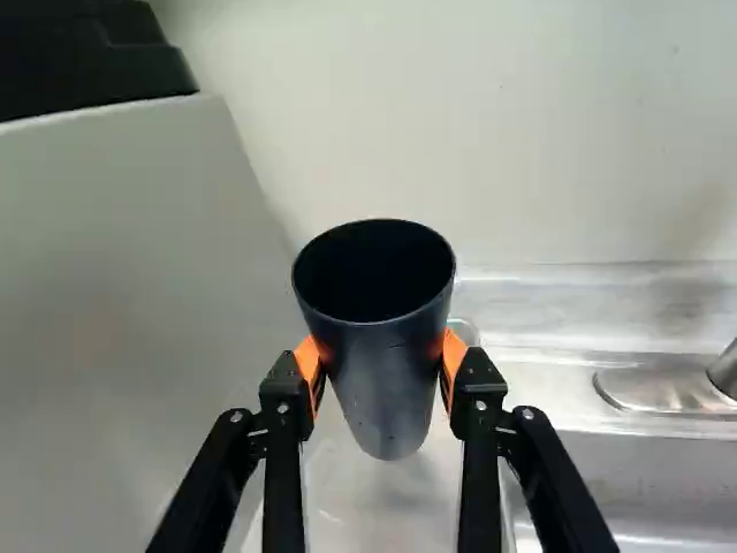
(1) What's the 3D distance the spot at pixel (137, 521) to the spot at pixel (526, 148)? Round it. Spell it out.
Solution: seventeen inches
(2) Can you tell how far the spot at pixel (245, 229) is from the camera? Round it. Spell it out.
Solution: ten inches
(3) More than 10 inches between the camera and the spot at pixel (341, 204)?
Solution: yes
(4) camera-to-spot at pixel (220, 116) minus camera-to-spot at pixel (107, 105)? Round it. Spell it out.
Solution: two inches
